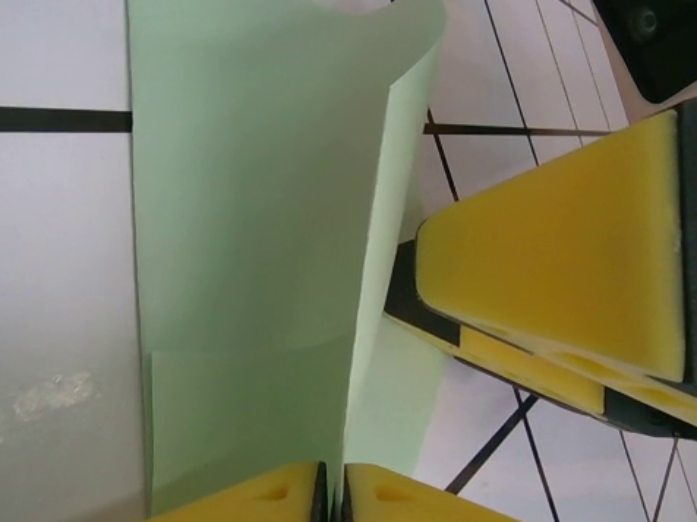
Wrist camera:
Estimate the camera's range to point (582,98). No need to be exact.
About 15 inches.
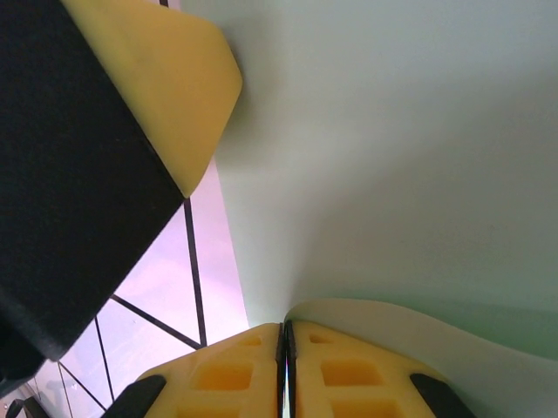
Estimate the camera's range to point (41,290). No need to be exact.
About 2 inches.
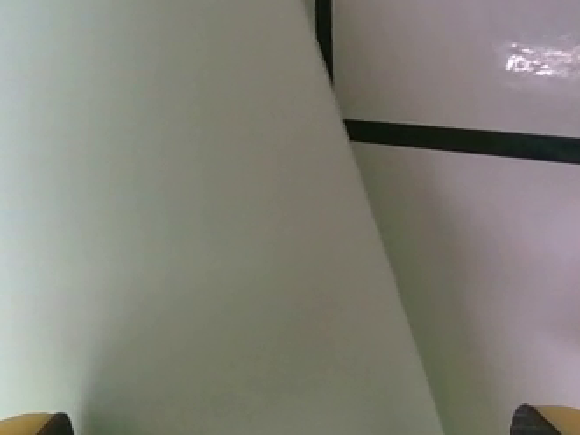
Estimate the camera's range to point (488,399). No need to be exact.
About 5 inches.
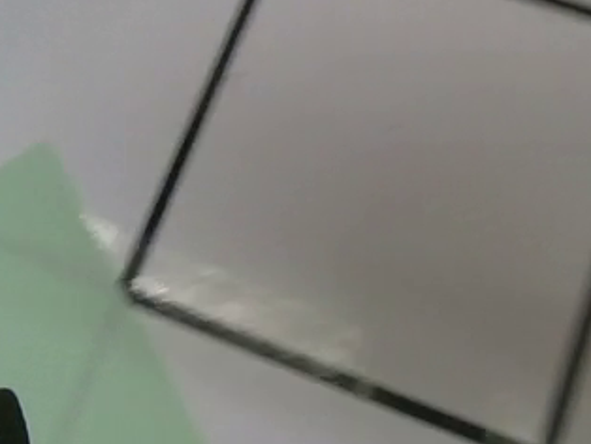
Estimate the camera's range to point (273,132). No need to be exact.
About 7 inches.
